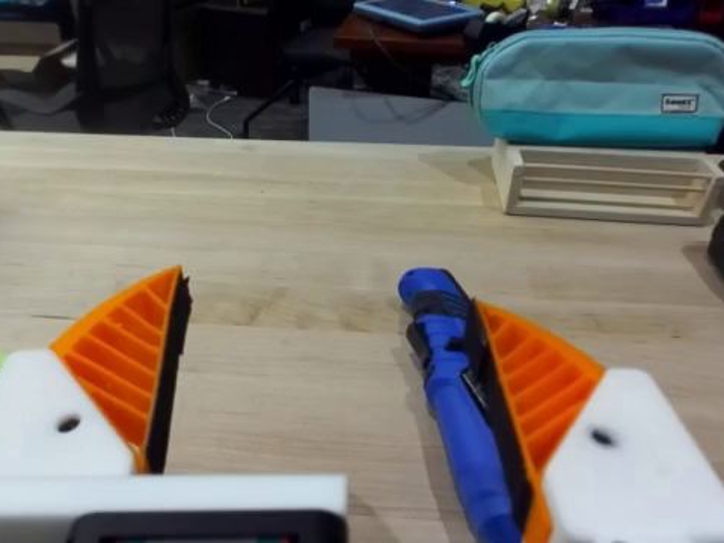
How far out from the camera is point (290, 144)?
63.7 centimetres

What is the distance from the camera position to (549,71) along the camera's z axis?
0.514 m

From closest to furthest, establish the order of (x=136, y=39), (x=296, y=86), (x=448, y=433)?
(x=448, y=433) → (x=136, y=39) → (x=296, y=86)

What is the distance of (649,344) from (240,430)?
0.290 metres

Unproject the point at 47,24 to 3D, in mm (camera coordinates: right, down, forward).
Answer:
(-1597, -1254, 2719)

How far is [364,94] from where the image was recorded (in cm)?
159.6

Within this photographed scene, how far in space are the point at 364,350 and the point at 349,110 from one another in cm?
126.4

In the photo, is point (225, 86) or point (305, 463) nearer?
point (305, 463)

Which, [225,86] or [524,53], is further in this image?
[225,86]

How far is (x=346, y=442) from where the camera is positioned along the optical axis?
0.330m

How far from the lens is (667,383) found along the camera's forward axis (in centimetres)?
37.6

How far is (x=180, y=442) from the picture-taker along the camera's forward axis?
12.80 inches

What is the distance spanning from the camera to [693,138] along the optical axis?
1.713ft

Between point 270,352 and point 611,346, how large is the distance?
242 mm

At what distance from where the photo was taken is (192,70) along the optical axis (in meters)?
2.719

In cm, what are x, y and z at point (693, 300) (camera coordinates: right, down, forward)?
(25.8, 2.3, 44.1)

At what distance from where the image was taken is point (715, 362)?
15.43 inches

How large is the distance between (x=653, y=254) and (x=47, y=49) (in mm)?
3101

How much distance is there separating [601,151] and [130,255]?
0.434 m

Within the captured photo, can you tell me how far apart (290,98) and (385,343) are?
2.486 metres

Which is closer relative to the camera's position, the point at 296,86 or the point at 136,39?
the point at 136,39

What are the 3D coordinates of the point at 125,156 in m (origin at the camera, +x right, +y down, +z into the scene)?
(-0.263, -0.129, 0.603)

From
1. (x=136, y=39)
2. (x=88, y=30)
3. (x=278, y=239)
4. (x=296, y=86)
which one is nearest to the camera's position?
(x=278, y=239)
